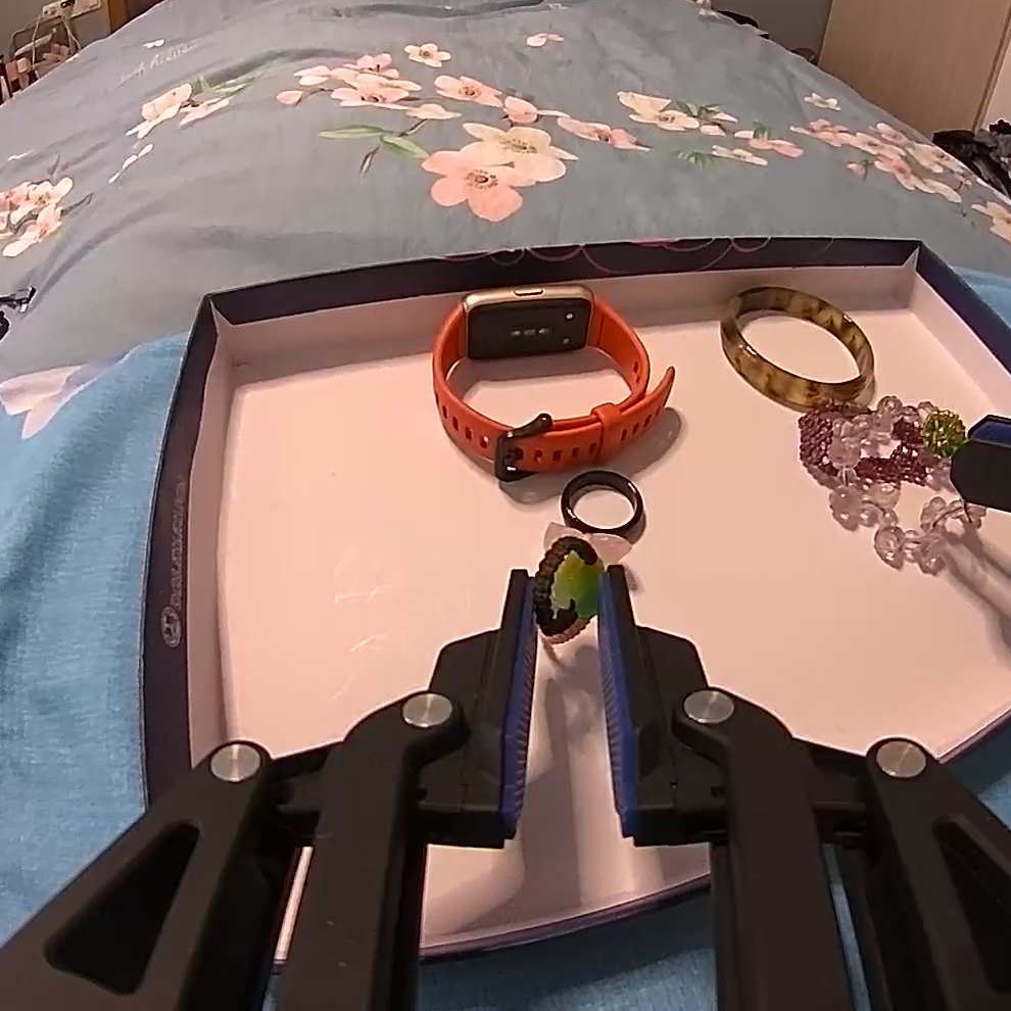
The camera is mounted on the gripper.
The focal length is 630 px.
A grasp on the orange watch @ (530, 320) requires a jaw opening of about three inches.
The distance between the lens and the orange watch @ (530, 320) is eight inches.
